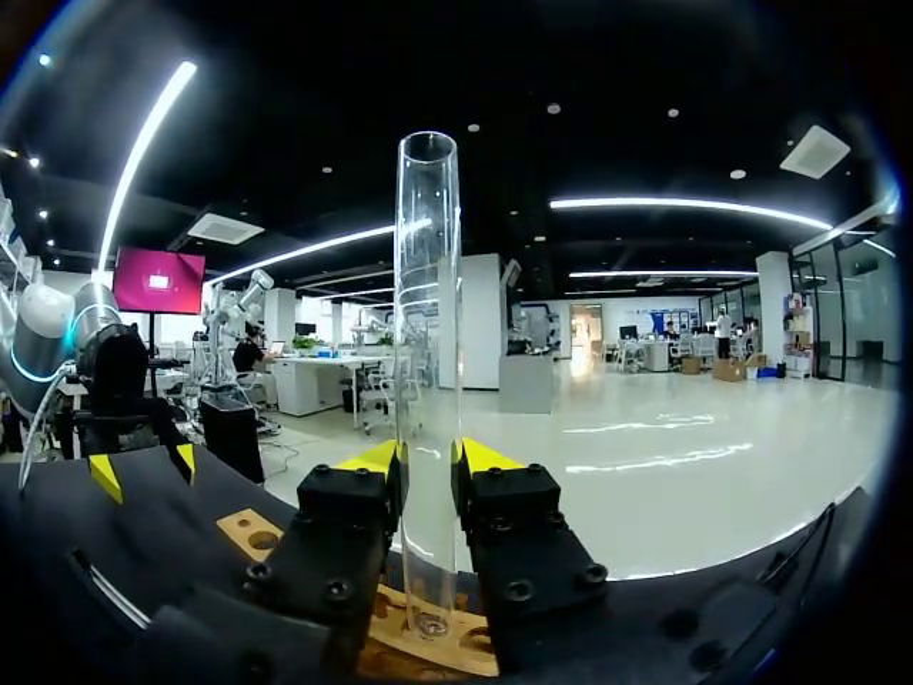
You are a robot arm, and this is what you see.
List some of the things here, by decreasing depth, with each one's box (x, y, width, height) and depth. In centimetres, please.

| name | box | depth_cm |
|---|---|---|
| office chair | [618, 340, 27, 32] | 508.6 |
| white desk | [642, 340, 27, 32] | 492.5 |
| office chair | [669, 335, 24, 35] | 464.9 |
| cardboard box | [680, 357, 22, 18] | 444.2 |
| green potted plant | [292, 335, 29, 20] | 403.5 |
| white desk | [270, 355, 122, 73] | 341.3 |
| office chair | [359, 361, 63, 74] | 295.6 |

